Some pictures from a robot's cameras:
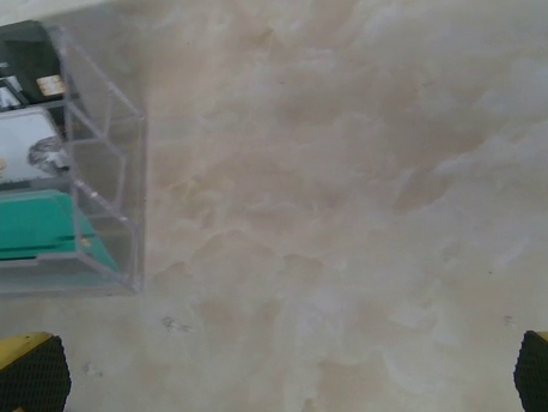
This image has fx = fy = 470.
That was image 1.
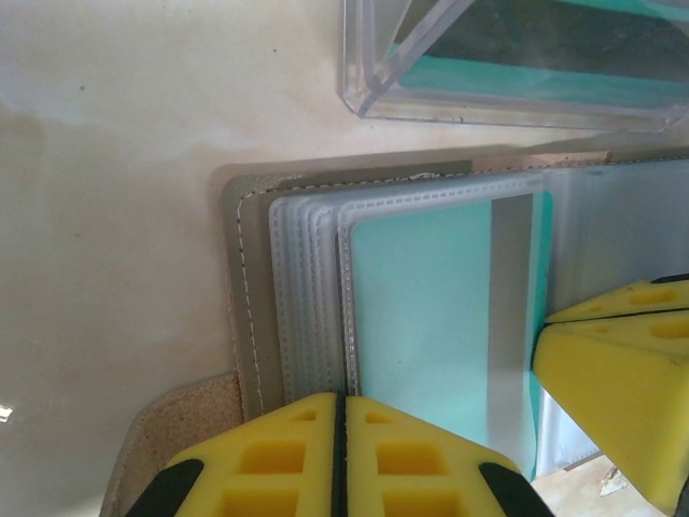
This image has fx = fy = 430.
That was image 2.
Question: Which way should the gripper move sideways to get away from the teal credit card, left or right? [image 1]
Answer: Right

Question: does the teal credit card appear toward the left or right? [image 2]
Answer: Right

